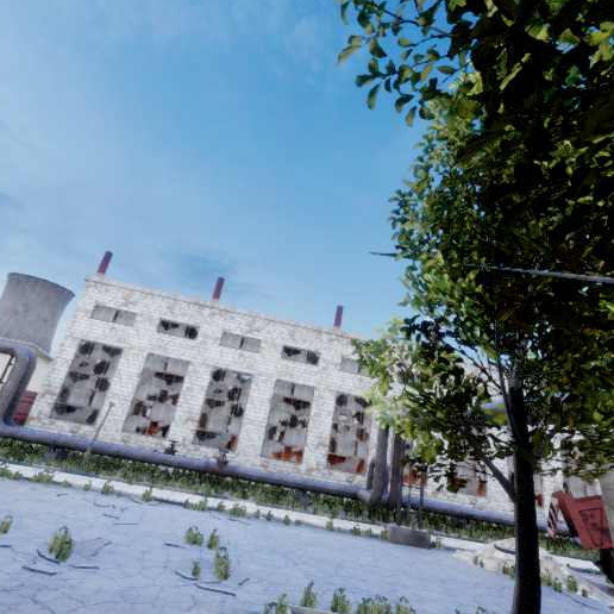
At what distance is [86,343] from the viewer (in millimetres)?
29205

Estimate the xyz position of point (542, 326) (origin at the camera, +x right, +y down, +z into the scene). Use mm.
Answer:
(2406, 191, 3868)

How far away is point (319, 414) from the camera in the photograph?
27471 mm

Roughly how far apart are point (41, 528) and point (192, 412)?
52.2ft

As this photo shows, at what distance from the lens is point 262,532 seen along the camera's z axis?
14174mm

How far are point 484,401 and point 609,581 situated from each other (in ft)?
58.1

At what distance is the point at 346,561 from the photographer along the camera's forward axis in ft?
41.2

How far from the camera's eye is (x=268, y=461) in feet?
85.5

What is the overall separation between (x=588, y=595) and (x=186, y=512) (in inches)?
570

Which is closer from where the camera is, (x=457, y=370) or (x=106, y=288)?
(x=457, y=370)

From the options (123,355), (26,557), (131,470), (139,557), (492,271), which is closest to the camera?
(492,271)

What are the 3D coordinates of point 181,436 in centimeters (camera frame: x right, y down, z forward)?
(-816, 833, 2564)

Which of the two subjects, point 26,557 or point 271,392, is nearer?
point 26,557

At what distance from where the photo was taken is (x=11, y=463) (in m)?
18.1

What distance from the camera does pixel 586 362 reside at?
350 cm

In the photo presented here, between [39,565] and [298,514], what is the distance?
12.7 m

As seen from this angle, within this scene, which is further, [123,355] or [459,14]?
[123,355]

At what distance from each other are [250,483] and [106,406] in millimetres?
10619

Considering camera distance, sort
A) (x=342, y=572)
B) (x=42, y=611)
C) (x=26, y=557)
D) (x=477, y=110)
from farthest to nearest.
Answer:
(x=342, y=572), (x=26, y=557), (x=42, y=611), (x=477, y=110)

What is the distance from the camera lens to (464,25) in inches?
119

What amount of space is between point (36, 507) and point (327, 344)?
65.1 ft

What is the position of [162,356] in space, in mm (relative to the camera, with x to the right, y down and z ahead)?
(-10031, 3346, 26995)

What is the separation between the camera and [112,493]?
15556 millimetres
